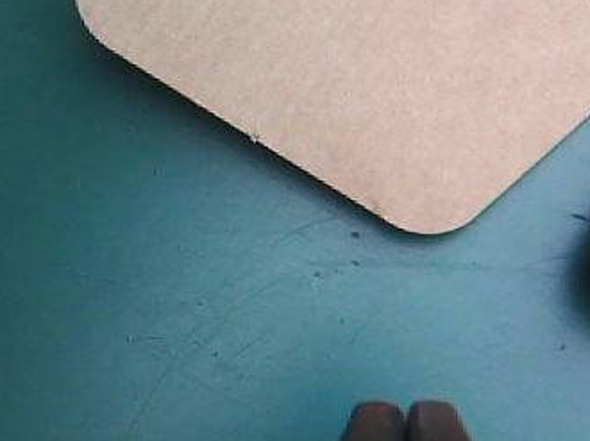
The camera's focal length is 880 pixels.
(1) I need the actual distance from the spot at pixel (362, 106) to the spot at pixel (499, 72), not the on-screen one.
Solution: 39 millimeters
(2) I need the actual distance from the spot at pixel (306, 29) to the spot at pixel (564, 193), not the on-screen one.
Solution: 88 millimeters
(3) I need the actual distance from the spot at pixel (274, 11) to the spot at pixel (421, 191), not the on-screen one.
Solution: 63 millimeters
(4) is the spot at pixel (306, 29) closer than 100 millimeters to the camera
(yes/no)
Solution: no
(5) How much distance separates the camera from the spot at pixel (315, 234)?
Solution: 256 millimeters
(6) quick q: the spot at pixel (362, 106) under 140 millimeters from the cam? (yes/no)
Solution: no
